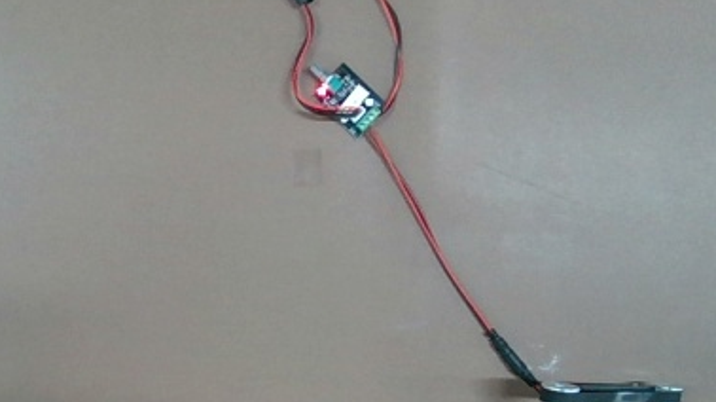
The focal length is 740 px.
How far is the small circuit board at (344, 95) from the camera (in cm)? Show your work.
True span ≈ 5.5 cm
Opposite edges: (322, 73), (371, 122)
Span in pixels = √((371 - 322)² + (122 - 73)²) = 69 px
Depth = focal length · true span / span in pixels = 740 · 5.5 / 69 = 59.0 cm
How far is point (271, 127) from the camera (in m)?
0.585
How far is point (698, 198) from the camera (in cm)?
59.8
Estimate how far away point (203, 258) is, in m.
0.596
